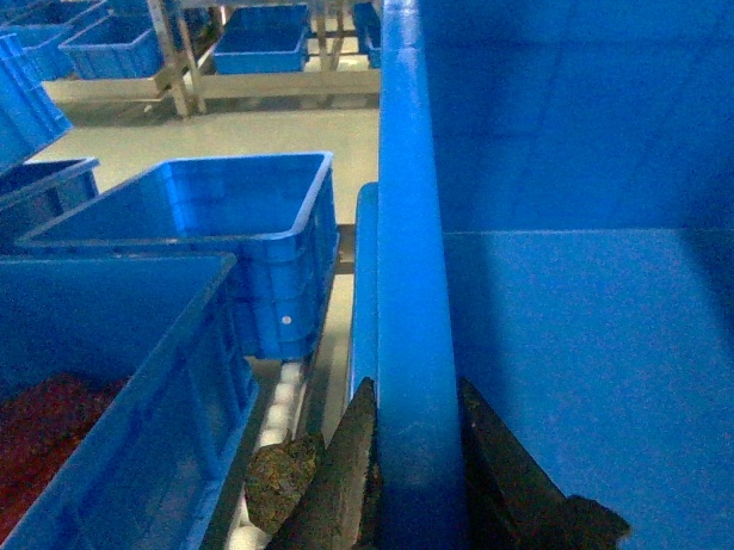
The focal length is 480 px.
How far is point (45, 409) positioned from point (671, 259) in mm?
560

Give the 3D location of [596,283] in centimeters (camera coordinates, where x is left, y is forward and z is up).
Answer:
(-14.3, 29.9, -0.5)

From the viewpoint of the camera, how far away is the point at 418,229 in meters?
0.116

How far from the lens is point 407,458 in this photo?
7.9cm

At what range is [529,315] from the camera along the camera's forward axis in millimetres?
287

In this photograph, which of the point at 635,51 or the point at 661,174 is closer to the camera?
the point at 635,51

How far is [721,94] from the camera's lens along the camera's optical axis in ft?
0.776

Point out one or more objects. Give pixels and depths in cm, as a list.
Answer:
- empty blue crate (209,227): 93.8 cm
- roller rail (281,406): 52.1 cm

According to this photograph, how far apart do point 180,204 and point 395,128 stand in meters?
0.857

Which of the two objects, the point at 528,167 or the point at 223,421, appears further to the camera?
the point at 223,421

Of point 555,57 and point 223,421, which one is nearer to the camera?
point 555,57

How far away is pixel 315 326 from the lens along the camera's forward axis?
61.3 cm

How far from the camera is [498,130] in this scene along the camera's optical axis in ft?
0.851

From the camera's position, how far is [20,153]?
777mm

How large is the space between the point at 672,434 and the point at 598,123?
166mm

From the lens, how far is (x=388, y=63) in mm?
170

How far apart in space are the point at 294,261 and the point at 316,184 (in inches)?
7.92

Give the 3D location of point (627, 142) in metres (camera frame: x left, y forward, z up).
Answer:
(-0.143, 0.264, 0.073)
